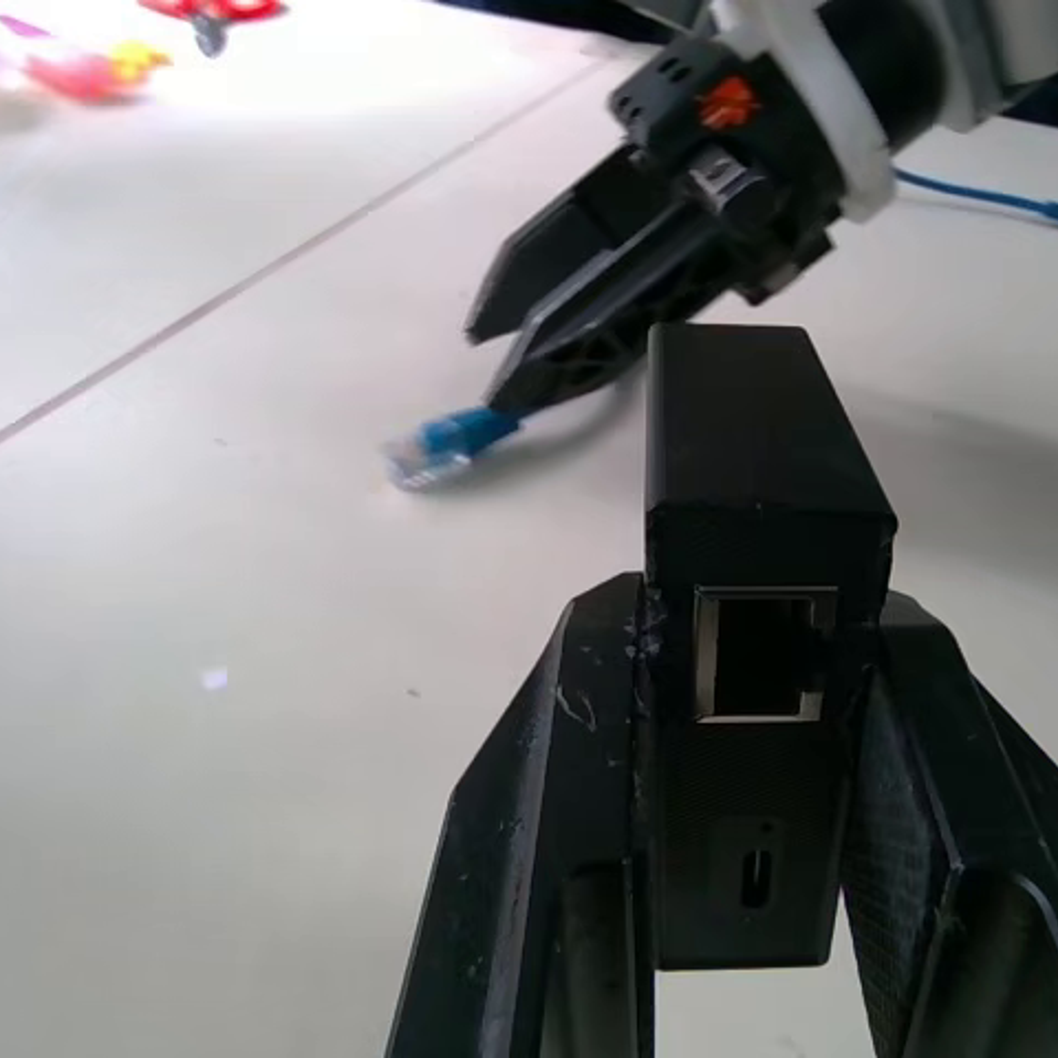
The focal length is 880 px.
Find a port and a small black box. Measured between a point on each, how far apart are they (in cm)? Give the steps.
Port: pixel (761, 638), depth ≈ 7.7 cm
Small black box: pixel (770, 523), depth ≈ 7.4 cm
Offset across the image ≈ 1.0 cm
Depth offset = 7.7 − 7.4 = 0.3 cm
Total distance = √(offset across the image² + depth offset²) = √(1.0² + 0.3²) = 1.0 cm
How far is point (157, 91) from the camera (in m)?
0.45
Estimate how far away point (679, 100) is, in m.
0.19
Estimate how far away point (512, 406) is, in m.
0.24
